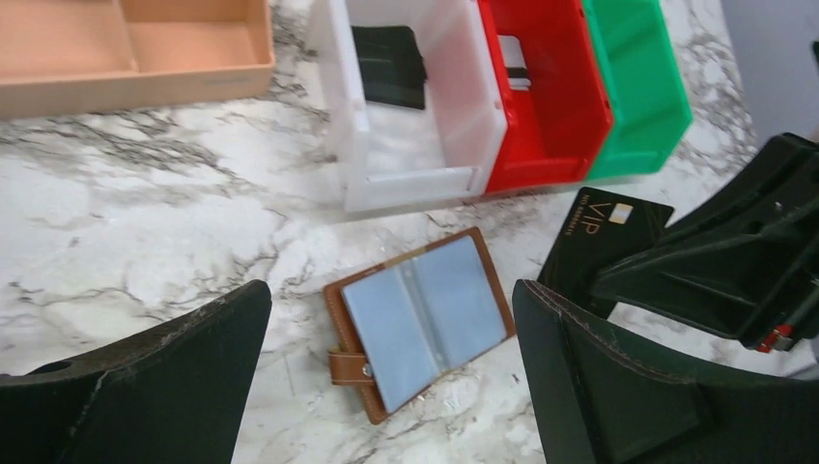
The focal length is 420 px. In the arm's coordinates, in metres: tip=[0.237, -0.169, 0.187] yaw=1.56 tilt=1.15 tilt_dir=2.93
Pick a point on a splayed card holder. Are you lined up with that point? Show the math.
Splayed card holder: at (419, 309)
Going straight down, the gripper lands at: (304, 314)
Error right in the image ≈ 0.088 m
Error up in the image ≈ 0.005 m
Image right, in the arm's axes = (cos(yaw), sin(yaw)) = (cos(1.56), sin(1.56)) = (0.011, 1.000)
Image up, in the arm's axes = (-sin(yaw), cos(yaw)) = (-1.000, 0.011)
Move = error right × image right + error up × image up = 0.088 × (0.011, 1.000) + 0.005 × (-1.000, 0.011) = (-0.004, 0.088) m
Target = tip + move = (0.237, -0.169) + (-0.004, 0.088) = (0.233, -0.081) m
Distance to move = √((-0.004)² + 0.088²) = 0.088 m
Lined up (within 0.02 m)? 0.088 ≥ 0.02, so no
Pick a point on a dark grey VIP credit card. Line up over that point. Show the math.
Dark grey VIP credit card: at (615, 222)
Going straight down, the gripper lands at: (304, 314)
Error right in the image ≈ 0.133 m
Error up in the image ≈ 0.042 m
Image right, in the arm's axes = (cos(yaw), sin(yaw)) = (cos(1.56), sin(1.56)) = (0.011, 1.000)
Image up, in the arm's axes = (-sin(yaw), cos(yaw)) = (-1.000, 0.011)
Move = error right × image right + error up × image up = 0.133 × (0.011, 1.000) + 0.042 × (-1.000, 0.011) = (-0.041, 0.133) m
Target = tip + move = (0.237, -0.169) + (-0.041, 0.133) = (0.196, -0.036) m
Distance to move = √((-0.041)² + 0.133²) = 0.139 m
Lined up to begin with (within 0.02 m)? 0.139 ≥ 0.02, so no
